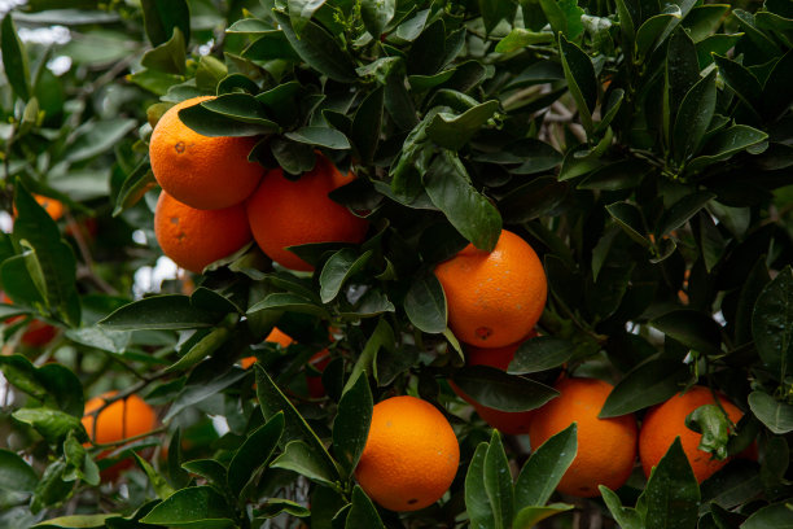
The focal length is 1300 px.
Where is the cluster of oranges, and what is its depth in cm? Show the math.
Location: (240, 199)
Edge pixels: (152, 170), (364, 235)
Apparent span = √((364 − 152)² + (235 − 170)²) = 222 px
Real span ≈ 14.4 cm
Distance from the camera = focal length × real span ÷ apparent span = 1300 × 14.4 ÷ 222 = 84.3 cm
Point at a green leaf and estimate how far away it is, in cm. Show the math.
Location: (161, 314)
Edge pixels: (100, 320), (222, 313)
Apparent span = √((222 − 100)² + (320 − 313)²) = 122 px
Real span ≈ 8.1 cm
Distance from the camera = focal length × real span ÷ apparent span = 1300 × 8.1 ÷ 122 = 86.3 cm
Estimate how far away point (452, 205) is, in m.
0.786
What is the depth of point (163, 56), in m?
0.933
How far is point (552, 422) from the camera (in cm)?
84.5
